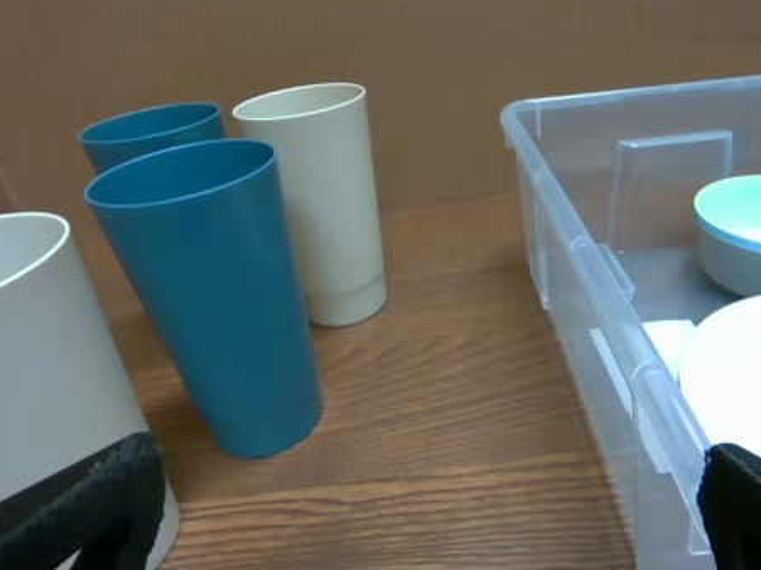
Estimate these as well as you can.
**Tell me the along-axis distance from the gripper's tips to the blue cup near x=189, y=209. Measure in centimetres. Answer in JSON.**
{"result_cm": 14.9}

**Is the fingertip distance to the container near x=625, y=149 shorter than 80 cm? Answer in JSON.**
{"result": true}

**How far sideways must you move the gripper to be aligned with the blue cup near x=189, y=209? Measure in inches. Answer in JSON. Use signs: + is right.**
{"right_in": -4.1}

